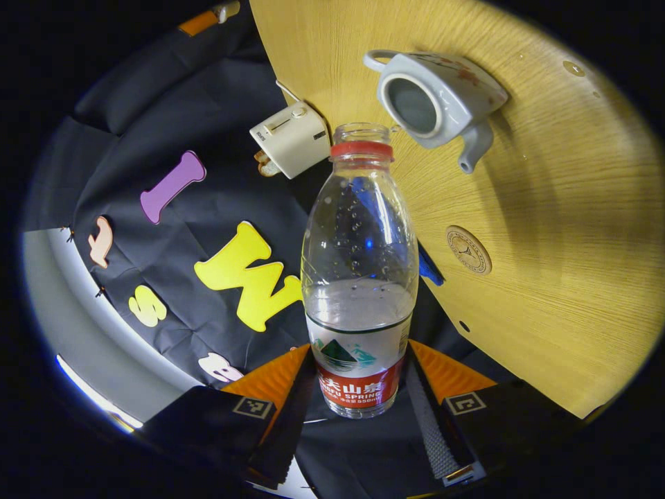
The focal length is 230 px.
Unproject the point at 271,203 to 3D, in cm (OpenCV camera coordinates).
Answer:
(-18.1, -15.1, 61.7)

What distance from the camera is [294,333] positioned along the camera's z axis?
69.8 cm

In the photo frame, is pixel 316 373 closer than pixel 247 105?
Yes

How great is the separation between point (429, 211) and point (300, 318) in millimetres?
537

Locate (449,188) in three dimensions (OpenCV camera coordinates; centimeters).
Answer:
(15.8, -9.6, 26.2)

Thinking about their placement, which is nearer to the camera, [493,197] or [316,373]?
[316,373]

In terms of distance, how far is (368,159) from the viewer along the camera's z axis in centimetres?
9.4

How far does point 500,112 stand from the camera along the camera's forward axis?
0.099 meters

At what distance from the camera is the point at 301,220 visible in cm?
61.8

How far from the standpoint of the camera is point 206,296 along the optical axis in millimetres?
678

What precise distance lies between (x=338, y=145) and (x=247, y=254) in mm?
606

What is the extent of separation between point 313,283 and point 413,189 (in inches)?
13.30

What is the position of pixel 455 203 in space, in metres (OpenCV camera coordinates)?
(0.173, -0.076, 0.273)

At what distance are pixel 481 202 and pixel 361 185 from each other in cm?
20.7

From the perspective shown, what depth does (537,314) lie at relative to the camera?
21.9cm

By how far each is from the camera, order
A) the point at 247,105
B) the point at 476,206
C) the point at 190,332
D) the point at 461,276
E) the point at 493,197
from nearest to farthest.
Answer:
the point at 493,197 → the point at 476,206 → the point at 461,276 → the point at 247,105 → the point at 190,332

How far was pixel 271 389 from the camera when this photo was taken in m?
0.083

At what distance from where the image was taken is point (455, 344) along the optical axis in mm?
695

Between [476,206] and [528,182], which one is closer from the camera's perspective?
[528,182]

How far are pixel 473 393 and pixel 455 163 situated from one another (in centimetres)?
25.6

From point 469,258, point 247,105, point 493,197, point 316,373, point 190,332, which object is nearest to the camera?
point 316,373

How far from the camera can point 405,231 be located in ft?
0.317

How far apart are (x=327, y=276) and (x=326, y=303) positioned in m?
0.014
